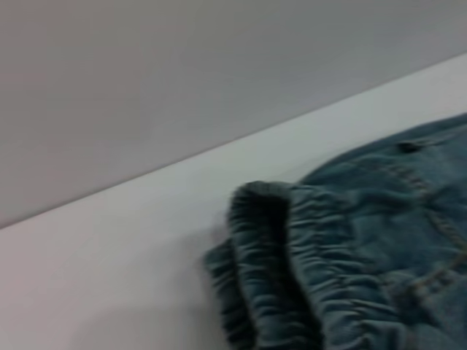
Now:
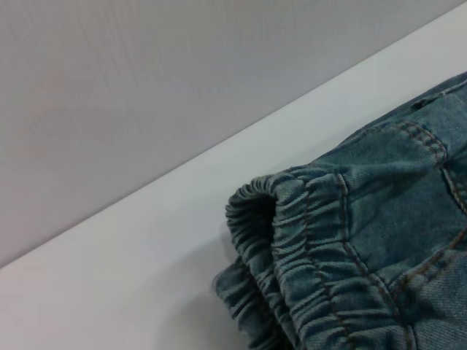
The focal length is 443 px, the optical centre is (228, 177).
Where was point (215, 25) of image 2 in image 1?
[247, 52]
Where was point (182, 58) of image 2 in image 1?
[214, 73]
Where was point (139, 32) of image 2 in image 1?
[188, 46]
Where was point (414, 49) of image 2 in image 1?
[397, 99]
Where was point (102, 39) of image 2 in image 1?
[158, 47]
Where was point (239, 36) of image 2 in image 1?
[263, 64]
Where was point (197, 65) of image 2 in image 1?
[224, 81]
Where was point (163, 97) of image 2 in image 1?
[190, 103]
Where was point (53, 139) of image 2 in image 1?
[94, 123]
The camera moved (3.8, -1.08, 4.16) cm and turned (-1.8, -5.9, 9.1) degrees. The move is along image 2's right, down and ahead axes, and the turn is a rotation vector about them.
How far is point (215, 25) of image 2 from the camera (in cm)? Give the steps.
Match in image 1: (247, 52)
Lens distortion: small
Without the rotation = (247, 52) rotated by (1.8, 5.9, -9.1) degrees = (272, 31)
Parallax in x = 272 - 215 = 57 px
Pixels from centre = 272 - 228 = 44 px
Depth = (focal length * move right - pixels from centre * move ahead) / parallax = (443 * 3.8 - 44 * 4.16) / 57 = (1683.4 - 183.04) / 57 = 1500.36 / 57 = 26.3 cm
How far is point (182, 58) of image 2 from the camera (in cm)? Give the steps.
Match in image 1: (214, 73)
Lens distortion: small
Without the rotation = (214, 73) rotated by (1.8, 5.9, -9.1) degrees = (242, 58)
Parallax in x = 242 - 182 = 60 px
Pixels from centre = 242 - 228 = 14 px
Depth = (focal length * move right - pixels from centre * move ahead) / parallax = (443 * 3.8 - 14 * 4.16) / 60 = (1683.4 - 58.24) / 60 = 1625.16 / 60 = 27.1 cm
